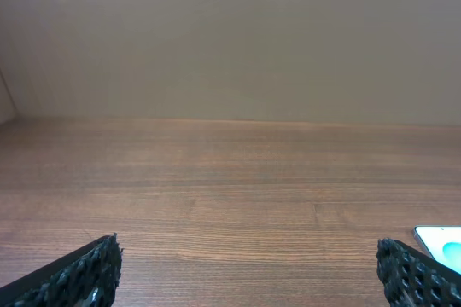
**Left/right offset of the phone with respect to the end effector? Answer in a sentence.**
The left-right offset of the phone with respect to the end effector is 22.7 cm to the right.

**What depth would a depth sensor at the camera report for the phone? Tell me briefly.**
The phone is at a depth of 31.3 cm.

